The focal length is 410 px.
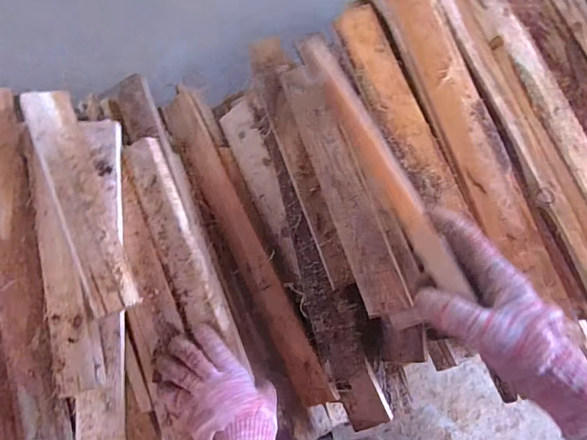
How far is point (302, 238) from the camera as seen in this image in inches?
21.76

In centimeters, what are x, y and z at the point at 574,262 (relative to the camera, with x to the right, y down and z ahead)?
(31.0, 4.7, 45.4)

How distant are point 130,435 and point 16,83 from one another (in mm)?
1107

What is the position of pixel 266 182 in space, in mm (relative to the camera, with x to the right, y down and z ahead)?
(-40, -55, 608)

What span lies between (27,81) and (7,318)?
0.964 metres

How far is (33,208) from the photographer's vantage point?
0.532 m

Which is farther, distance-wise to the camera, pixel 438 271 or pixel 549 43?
pixel 549 43

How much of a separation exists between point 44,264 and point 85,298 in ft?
0.256

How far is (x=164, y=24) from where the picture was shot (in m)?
1.291

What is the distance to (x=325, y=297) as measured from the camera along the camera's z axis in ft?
1.735

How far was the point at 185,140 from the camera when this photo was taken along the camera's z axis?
0.635 metres

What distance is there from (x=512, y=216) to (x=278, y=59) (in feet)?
1.293

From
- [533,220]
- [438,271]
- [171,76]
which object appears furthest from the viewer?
[171,76]

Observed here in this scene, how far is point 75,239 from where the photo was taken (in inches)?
19.52

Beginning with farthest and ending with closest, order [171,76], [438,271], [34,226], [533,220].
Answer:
[171,76]
[34,226]
[533,220]
[438,271]

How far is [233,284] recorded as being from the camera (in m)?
0.581

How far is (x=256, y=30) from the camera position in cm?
132.9

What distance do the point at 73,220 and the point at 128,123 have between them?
0.595ft

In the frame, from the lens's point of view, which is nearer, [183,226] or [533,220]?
[533,220]

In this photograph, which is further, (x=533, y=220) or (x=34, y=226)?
(x=34, y=226)

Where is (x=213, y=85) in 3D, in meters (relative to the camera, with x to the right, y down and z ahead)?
(-0.235, -0.399, 1.217)

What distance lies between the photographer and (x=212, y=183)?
60.9cm

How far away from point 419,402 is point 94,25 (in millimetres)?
1437
